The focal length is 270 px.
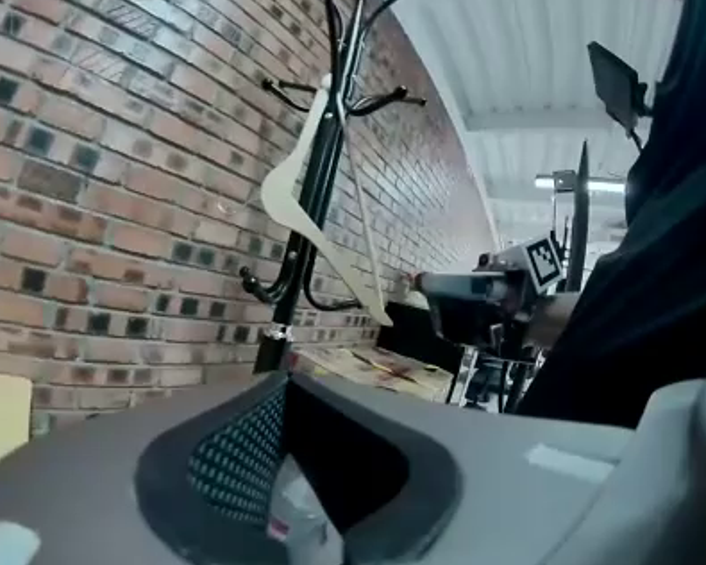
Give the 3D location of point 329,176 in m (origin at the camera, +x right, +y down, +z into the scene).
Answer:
(-0.034, -0.174, 0.421)

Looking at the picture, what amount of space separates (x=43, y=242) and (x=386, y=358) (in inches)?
46.64

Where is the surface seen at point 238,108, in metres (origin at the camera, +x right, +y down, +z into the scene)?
(-0.259, -0.418, 0.521)

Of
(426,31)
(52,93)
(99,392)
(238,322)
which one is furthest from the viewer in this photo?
(426,31)

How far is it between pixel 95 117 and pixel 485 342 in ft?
2.383

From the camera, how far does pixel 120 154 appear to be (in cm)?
34.3

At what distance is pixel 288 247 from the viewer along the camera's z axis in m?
0.411

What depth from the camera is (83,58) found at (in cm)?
22.0

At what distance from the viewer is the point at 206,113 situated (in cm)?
46.1

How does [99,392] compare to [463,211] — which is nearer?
[99,392]

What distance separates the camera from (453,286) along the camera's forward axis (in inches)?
12.99

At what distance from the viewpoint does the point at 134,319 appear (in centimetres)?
44.4

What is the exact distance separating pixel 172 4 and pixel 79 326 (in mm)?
721

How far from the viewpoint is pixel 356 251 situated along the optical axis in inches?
42.29

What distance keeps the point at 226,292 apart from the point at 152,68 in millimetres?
542

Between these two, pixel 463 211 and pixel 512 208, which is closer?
pixel 463 211

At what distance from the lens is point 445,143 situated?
1813 mm

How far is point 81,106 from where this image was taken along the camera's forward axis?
0.254m

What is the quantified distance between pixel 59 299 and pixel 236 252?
405mm

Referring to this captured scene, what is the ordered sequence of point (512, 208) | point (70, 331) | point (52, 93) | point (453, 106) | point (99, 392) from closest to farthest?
point (52, 93) < point (70, 331) < point (99, 392) < point (453, 106) < point (512, 208)

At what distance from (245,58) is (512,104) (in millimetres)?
2563

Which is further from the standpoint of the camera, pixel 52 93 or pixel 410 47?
pixel 410 47

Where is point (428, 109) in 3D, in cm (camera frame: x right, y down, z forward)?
(50.3, -101.9, 146.6)
